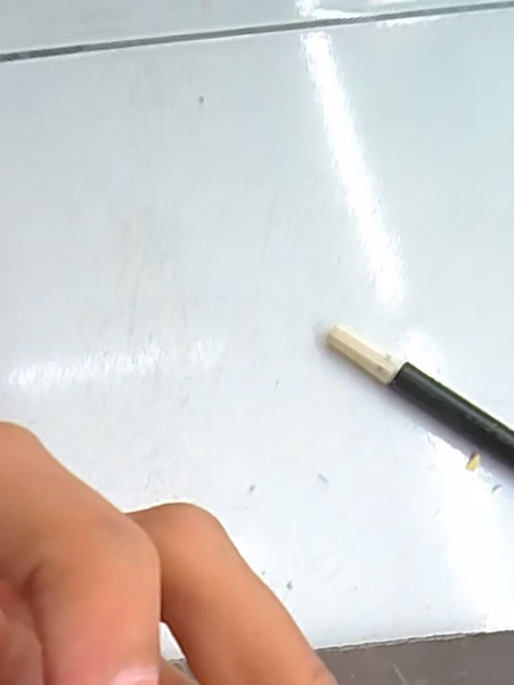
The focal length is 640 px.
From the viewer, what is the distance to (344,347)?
0.661ft

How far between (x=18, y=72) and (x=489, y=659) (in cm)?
26.5

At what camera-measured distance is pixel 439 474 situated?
0.189 m

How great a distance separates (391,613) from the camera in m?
0.167

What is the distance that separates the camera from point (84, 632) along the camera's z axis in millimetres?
59

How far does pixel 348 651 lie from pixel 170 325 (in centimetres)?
11.0

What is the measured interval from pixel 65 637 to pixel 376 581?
0.131 metres

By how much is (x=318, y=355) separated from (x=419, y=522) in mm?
60

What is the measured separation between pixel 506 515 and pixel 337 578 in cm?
5.3

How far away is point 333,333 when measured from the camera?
202 mm

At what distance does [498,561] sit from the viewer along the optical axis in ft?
0.581

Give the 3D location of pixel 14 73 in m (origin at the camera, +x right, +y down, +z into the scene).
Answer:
(-0.097, -0.104, 0.266)

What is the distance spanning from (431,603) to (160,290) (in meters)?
0.125

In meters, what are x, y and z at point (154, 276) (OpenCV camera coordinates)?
(-0.034, -0.020, 0.215)

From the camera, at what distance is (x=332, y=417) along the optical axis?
19.6cm

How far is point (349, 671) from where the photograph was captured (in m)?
0.154

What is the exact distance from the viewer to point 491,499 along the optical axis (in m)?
0.186

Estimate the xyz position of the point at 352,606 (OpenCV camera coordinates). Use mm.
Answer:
(26, 72, 168)
